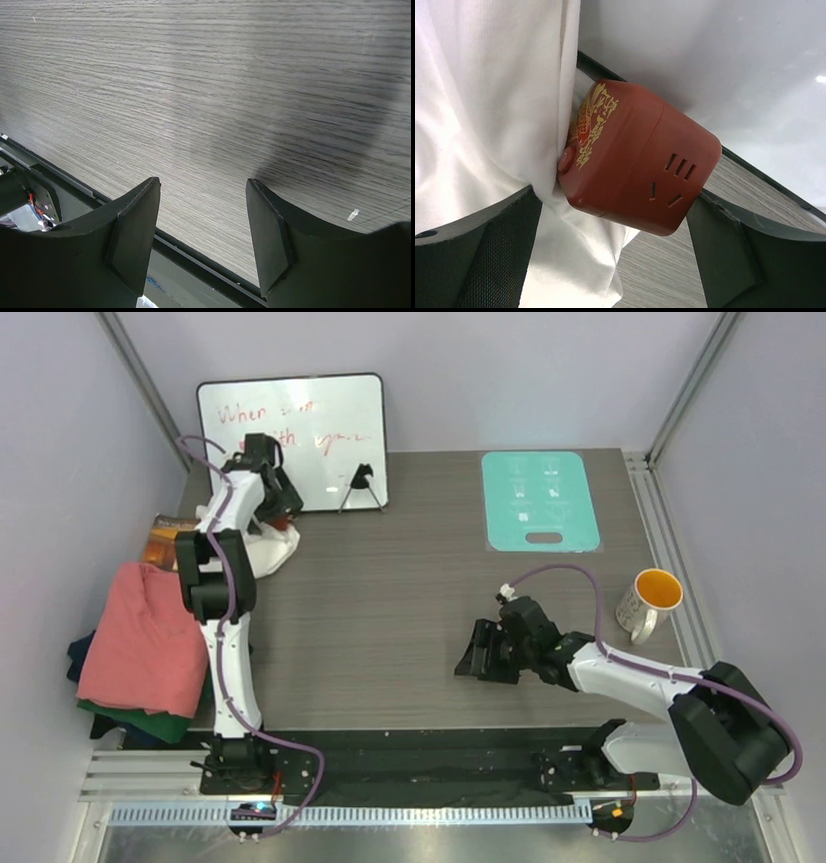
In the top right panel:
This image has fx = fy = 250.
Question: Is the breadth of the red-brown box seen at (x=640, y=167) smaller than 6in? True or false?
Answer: true

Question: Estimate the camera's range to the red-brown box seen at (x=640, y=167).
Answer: 4.2in

